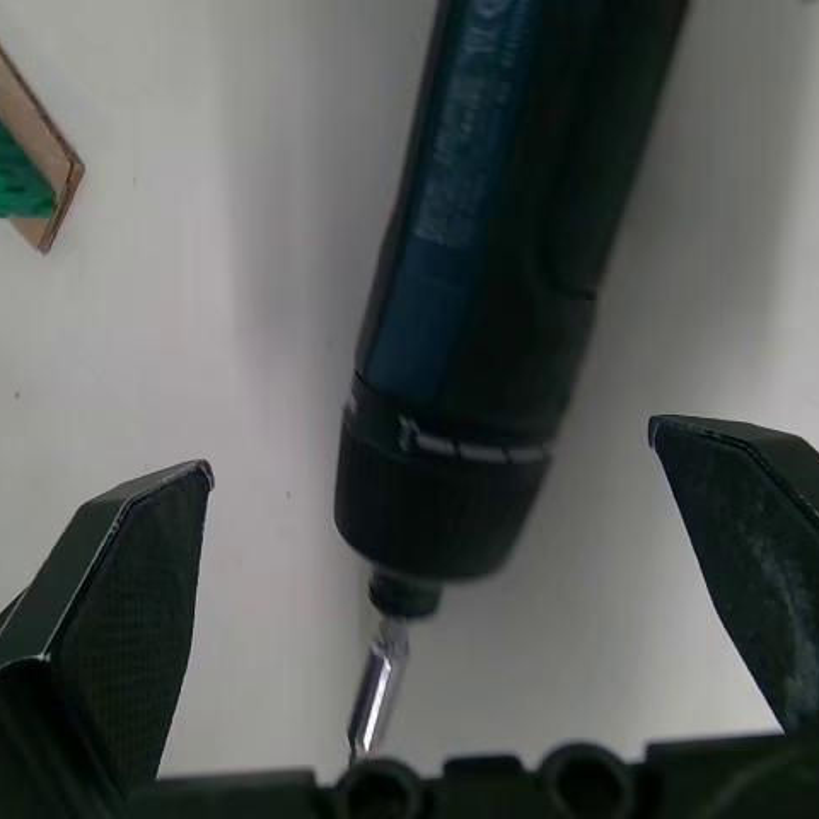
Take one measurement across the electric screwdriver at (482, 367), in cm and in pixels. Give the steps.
Actual size ≈ 3.8 cm
Edges: (362, 332), (570, 393)
Size in the image = √((570 − 362)² + (393 − 332)²) = 217 px
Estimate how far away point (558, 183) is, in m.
0.10
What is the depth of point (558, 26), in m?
0.09
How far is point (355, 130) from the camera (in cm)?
14.1
